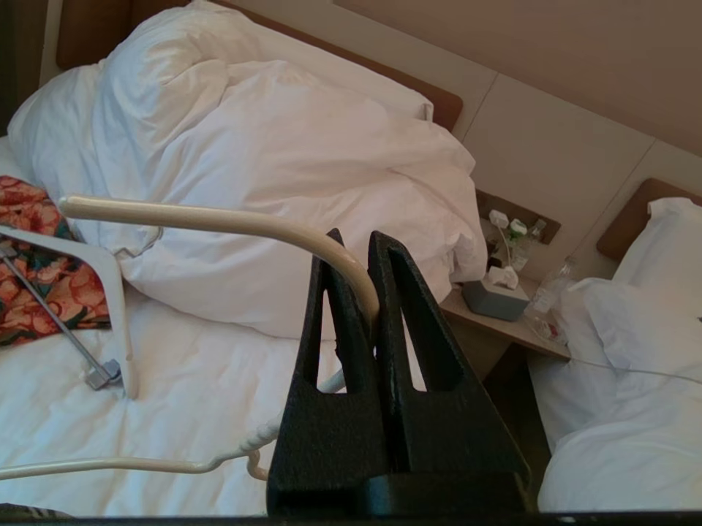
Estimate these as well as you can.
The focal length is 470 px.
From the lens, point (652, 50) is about 144.2 centimetres away.
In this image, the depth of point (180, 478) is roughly 61.3 centimetres.
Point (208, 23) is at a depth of 98.0 centimetres.
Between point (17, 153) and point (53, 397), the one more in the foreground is point (53, 397).
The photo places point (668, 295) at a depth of 146.6 centimetres.
